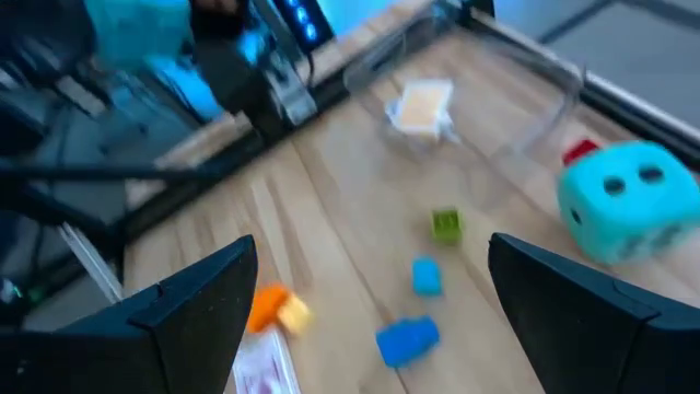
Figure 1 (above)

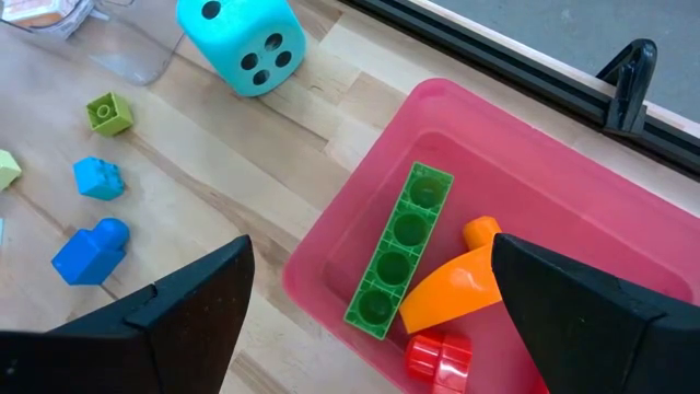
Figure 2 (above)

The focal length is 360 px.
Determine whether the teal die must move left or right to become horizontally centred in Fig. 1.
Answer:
left
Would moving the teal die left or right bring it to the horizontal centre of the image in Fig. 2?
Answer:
right
